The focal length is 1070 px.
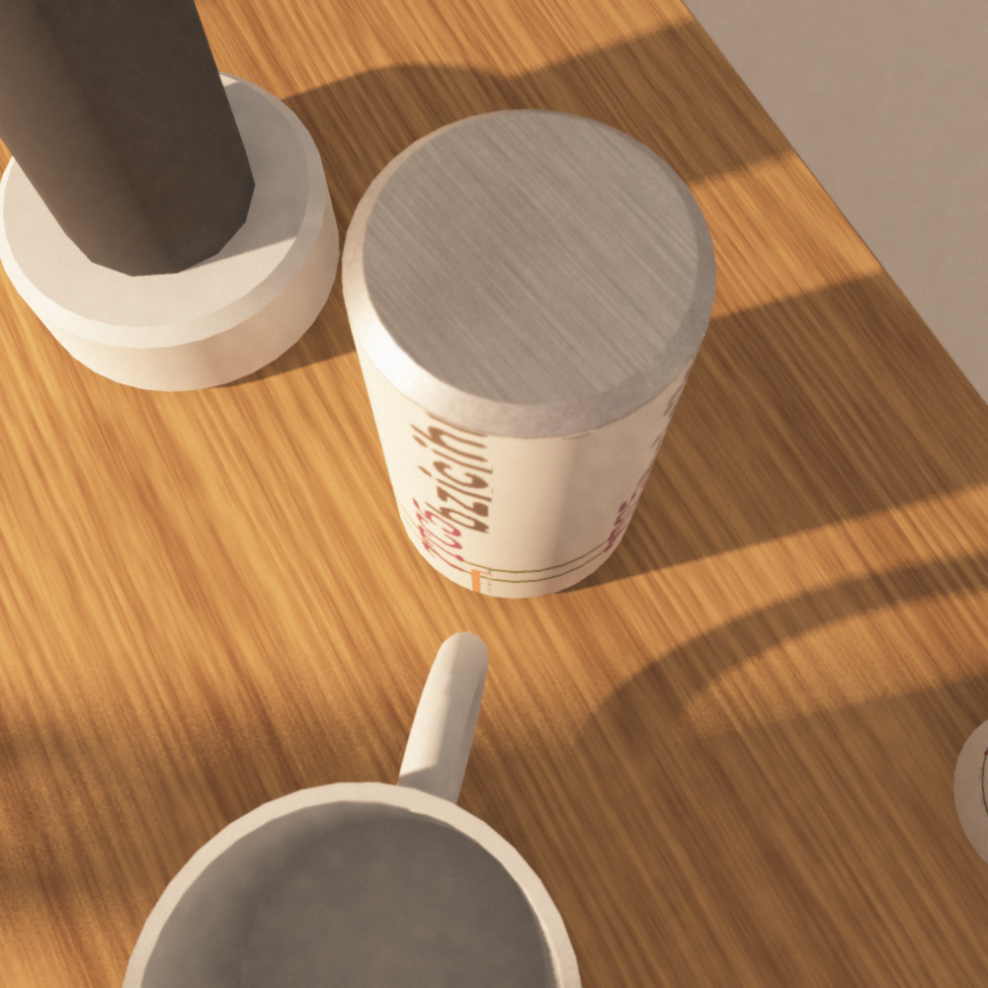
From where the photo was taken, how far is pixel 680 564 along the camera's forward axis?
0.960 ft

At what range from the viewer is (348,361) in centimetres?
31.3

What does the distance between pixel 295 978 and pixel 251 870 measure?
4.7 cm

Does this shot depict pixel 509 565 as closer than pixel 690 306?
No

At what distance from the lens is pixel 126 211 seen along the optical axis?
10.04 inches

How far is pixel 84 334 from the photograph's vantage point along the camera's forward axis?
280mm

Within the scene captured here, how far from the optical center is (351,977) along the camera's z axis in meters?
0.255

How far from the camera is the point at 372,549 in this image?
294 millimetres

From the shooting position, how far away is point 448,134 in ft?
0.631

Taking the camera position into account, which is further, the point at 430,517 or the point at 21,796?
the point at 21,796

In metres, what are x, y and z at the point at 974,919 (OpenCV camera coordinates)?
(0.118, 0.105, 0.263)

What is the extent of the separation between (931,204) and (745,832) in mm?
1340

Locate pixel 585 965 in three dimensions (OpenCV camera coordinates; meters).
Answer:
(0.022, 0.115, 0.259)

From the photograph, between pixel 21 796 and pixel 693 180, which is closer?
pixel 21 796

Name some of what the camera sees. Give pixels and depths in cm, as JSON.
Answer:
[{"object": "can", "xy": [525, 338], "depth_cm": 17.9}]

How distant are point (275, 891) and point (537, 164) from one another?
0.182 metres

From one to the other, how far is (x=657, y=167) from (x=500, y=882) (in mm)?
171

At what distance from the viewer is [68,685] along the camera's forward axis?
28.1 centimetres
